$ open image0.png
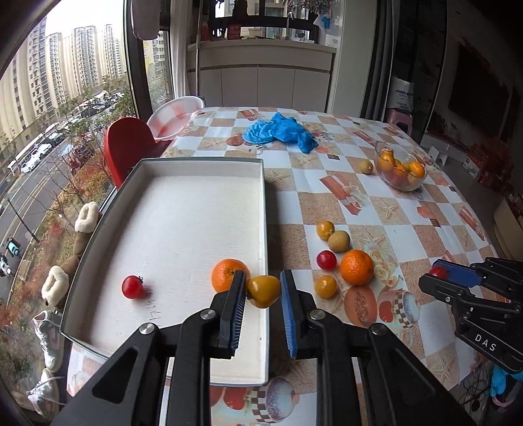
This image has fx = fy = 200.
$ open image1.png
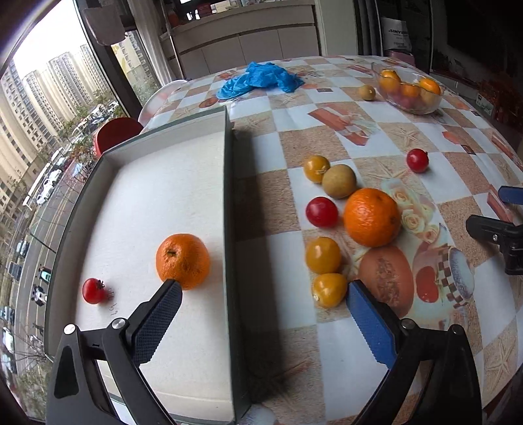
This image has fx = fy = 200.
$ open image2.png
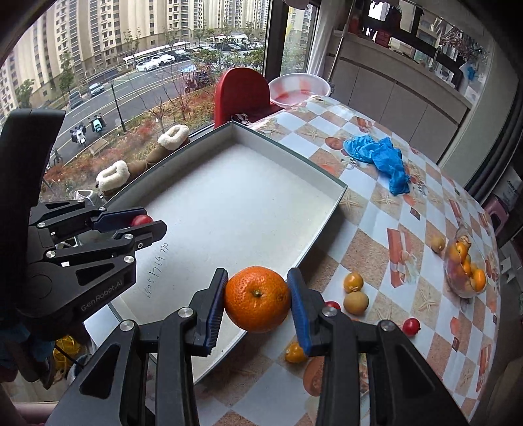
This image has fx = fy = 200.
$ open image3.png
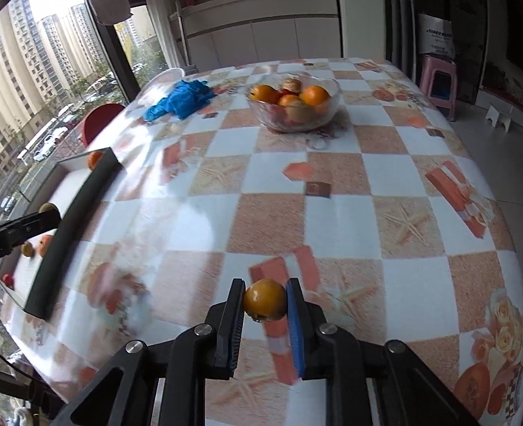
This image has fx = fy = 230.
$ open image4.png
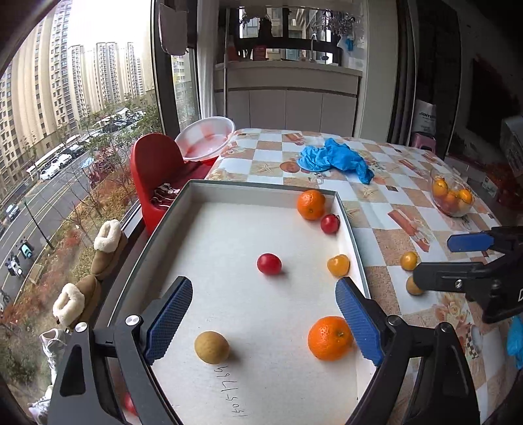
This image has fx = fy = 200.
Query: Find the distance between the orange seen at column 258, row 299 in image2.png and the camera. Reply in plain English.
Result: The orange seen at column 258, row 299 in image2.png sits 9.2 cm from the camera.
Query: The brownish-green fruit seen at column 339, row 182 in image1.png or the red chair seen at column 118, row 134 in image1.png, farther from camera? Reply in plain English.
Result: From the camera's viewpoint, the farther of the brownish-green fruit seen at column 339, row 182 in image1.png and the red chair seen at column 118, row 134 in image1.png is the red chair.
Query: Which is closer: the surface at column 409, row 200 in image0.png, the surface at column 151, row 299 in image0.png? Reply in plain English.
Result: The surface at column 409, row 200 in image0.png and the surface at column 151, row 299 in image0.png differ in depth, and the closer of them is the surface at column 151, row 299 in image0.png.
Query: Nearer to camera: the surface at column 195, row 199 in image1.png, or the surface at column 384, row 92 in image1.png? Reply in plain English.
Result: Comparing how far the surface at column 195, row 199 in image1.png and the surface at column 384, row 92 in image1.png are from the camera, the nearer is the surface at column 195, row 199 in image1.png.
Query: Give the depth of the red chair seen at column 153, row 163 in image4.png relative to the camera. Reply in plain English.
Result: The camera sees the red chair seen at column 153, row 163 in image4.png at a depth of 73.3 cm.
